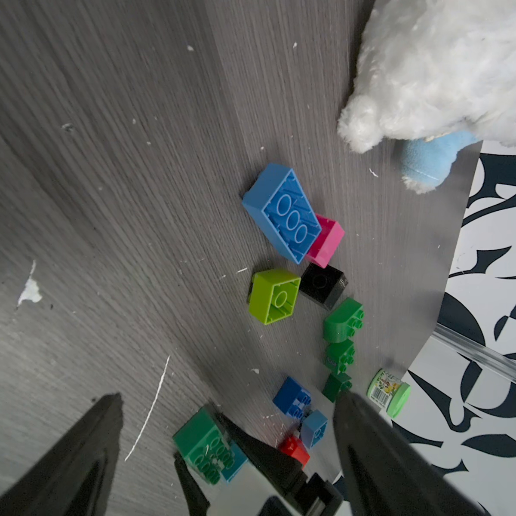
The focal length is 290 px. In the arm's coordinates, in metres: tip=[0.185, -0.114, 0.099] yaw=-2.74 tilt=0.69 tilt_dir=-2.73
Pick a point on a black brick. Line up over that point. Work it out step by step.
Black brick: at (323, 284)
Going straight down, the gripper lands at: (122, 289)
Offset right in the picture: about 0.164 m
Offset up in the picture: about -0.052 m
Picture right, in the arm's axes = (cos(yaw), sin(yaw)) = (cos(-2.74), sin(-2.74)) = (-0.920, -0.391)
Picture up, in the arm's axes = (-sin(yaw), cos(yaw)) = (0.391, -0.920)
Move = offset right * picture right + offset up * picture up = 0.164 * (-0.920, -0.391) + (-0.052) * (0.391, -0.920) = (-0.171, -0.016) m
New position = tip + move = (0.185, -0.114) + (-0.171, -0.016) = (0.014, -0.130) m
Distance to move = sqrt((-0.171)^2 + (-0.016)^2) = 0.172 m
Lined up already (within 0.02 m)? 0.172 >= 0.02, so no
